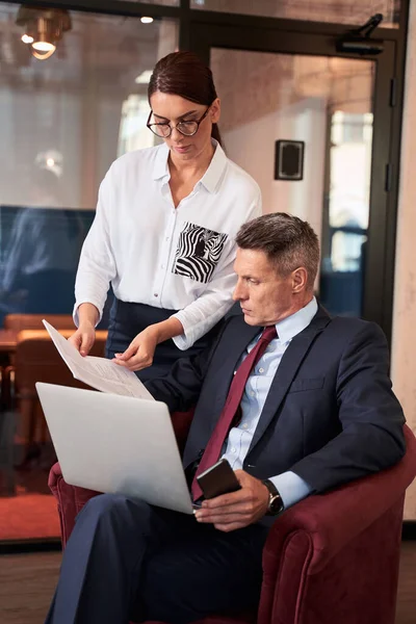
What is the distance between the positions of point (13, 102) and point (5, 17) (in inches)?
13.0

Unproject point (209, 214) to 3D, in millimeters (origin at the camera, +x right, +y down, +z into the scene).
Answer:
(5, -307, 2531)

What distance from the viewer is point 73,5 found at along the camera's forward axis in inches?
126

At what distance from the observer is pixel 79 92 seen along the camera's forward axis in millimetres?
3314

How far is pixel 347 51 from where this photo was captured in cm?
348

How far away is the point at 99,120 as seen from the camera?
3.33m

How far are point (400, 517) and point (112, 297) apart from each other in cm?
133

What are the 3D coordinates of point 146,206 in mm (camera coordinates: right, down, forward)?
(-197, -337, 2555)

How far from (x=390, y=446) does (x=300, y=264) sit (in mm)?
556

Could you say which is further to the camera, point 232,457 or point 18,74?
point 18,74

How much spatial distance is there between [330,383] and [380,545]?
431mm

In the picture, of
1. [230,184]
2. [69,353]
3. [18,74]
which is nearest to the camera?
[69,353]

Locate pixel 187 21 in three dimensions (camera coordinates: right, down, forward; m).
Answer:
(-0.08, -1.20, 3.30)

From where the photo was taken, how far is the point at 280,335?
2.28m

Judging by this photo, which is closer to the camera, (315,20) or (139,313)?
(139,313)

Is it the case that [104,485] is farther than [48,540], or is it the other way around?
[48,540]

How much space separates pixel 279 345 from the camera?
7.55 ft

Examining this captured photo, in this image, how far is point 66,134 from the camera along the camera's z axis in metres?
3.32

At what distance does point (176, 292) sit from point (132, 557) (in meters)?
0.91

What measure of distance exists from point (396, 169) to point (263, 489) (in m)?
2.14

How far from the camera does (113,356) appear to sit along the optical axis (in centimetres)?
266

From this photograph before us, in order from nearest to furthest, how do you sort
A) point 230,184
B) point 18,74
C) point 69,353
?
point 69,353 → point 230,184 → point 18,74

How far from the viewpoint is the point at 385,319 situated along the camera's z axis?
3.65m
